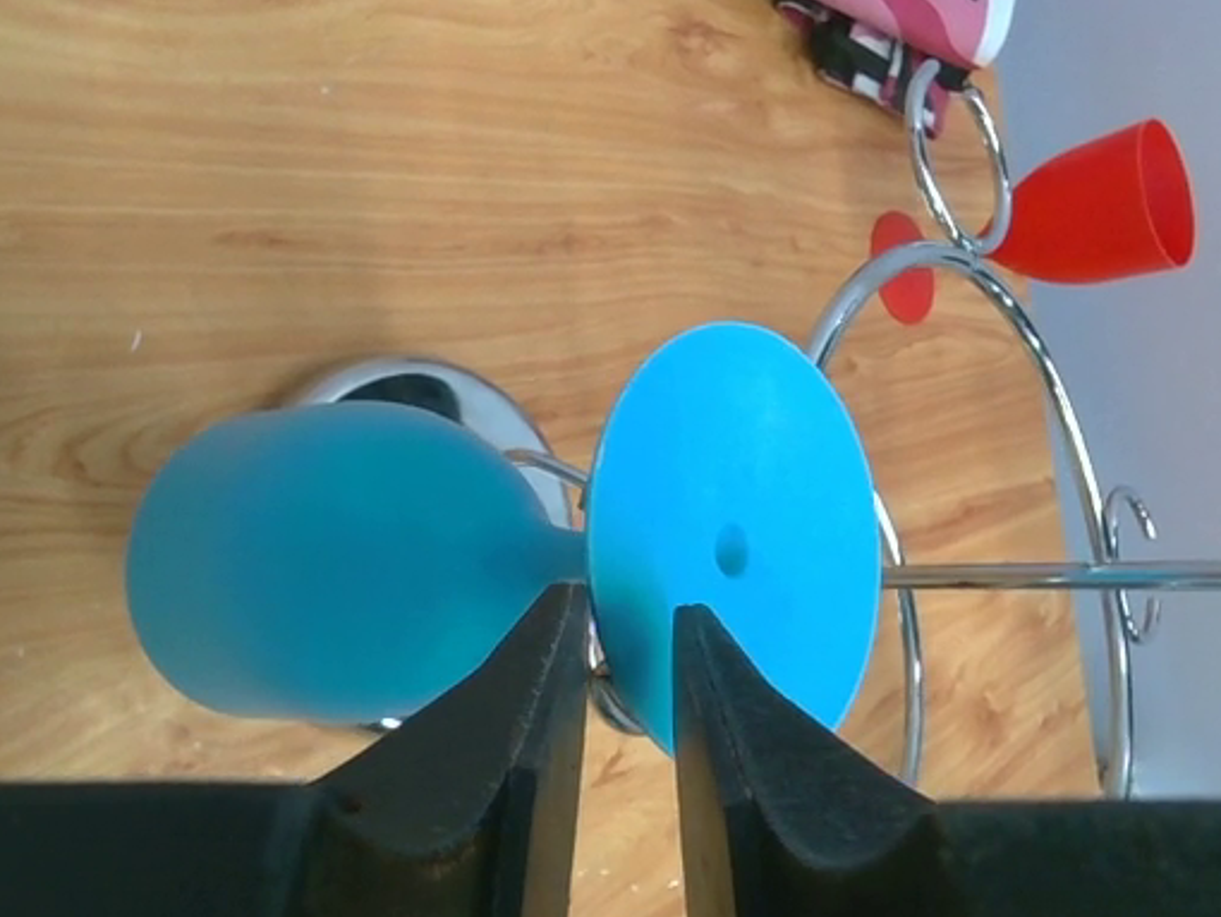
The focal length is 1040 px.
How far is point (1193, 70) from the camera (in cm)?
76.6
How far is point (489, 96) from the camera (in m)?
0.448
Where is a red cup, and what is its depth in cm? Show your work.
Position in the image: (1100, 228)
Endpoints: (1077, 148), (1102, 280)
Apparent span = √((1102 - 1077)² + (280 - 148)²) = 134 px
Physical span ≈ 7.4 cm
Distance = focal length · physical span / apparent span = 1040 · 7.4 / 134 = 57.4 cm
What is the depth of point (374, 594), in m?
0.203
